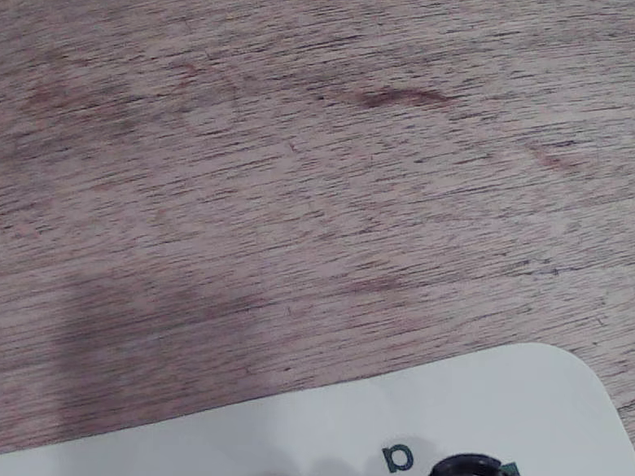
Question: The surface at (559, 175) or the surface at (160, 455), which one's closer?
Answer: The surface at (160, 455).

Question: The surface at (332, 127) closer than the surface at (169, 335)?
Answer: No.

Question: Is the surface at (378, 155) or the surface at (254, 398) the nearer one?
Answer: The surface at (254, 398).

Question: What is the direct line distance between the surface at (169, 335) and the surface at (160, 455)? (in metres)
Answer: Roughly 0.024 m.

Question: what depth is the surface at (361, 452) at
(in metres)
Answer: Roughly 0.163 m.

